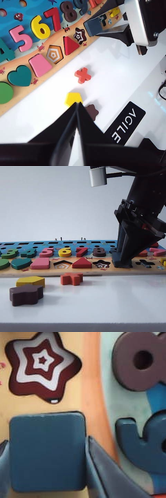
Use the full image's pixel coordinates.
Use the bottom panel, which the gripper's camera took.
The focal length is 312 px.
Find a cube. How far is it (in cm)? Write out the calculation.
Pixel: (47, 452)
Endpoints: (47, 413), (48, 491)
Apparent size = sqrt((48 - 47)**2 + (491 - 413)**2) = 78 px
True size ~ 3.2 cm
Depth = focal length * true size / apparent size = 312 * 3.2 / 78 = 12.8 cm
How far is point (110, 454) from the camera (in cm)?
14.7
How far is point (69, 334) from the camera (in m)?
0.136
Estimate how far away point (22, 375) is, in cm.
14.0
